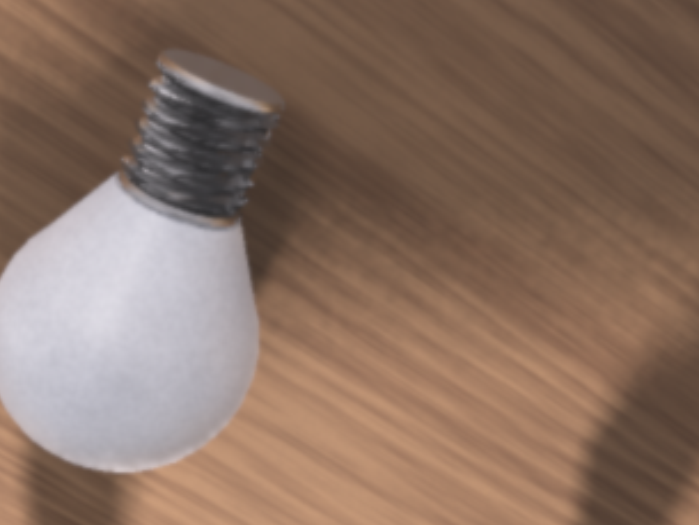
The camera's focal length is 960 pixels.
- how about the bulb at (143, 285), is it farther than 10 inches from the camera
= No
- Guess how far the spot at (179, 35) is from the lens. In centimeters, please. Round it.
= 14
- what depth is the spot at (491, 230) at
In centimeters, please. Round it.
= 15
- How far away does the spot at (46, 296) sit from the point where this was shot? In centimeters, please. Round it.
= 12
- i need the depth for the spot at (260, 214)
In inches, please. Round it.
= 6
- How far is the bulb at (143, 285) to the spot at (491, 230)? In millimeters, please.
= 56
